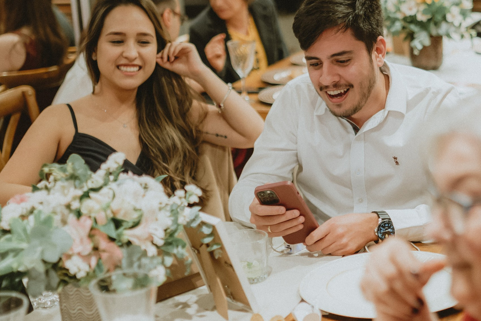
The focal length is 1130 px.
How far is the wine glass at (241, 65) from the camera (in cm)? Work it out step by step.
Edge pixels: (241, 40), (241, 92)
Actual size ≈ 17.5 cm
Size in the image = 92 − 40 = 52 px
Depth = focal length × actual size / size in the image = 1130 × 17.5 / 52 = 380.3 cm
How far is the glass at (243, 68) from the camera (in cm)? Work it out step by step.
Edge pixels: (243, 40), (242, 92)
Actual size ≈ 17.4 cm
Size in the image = √((243 − 242)² + (92 − 40)²) = 52 px
Depth = focal length × actual size / size in the image = 1130 × 17.4 / 52 = 378.1 cm
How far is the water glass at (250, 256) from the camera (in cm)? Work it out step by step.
Edge pixels: (247, 228), (261, 282)
Actual size ≈ 10.3 cm
Size in the image = √((261 − 247)² + (282 − 228)²) = 56 px
Depth = focal length × actual size / size in the image = 1130 × 10.3 / 56 = 207.8 cm
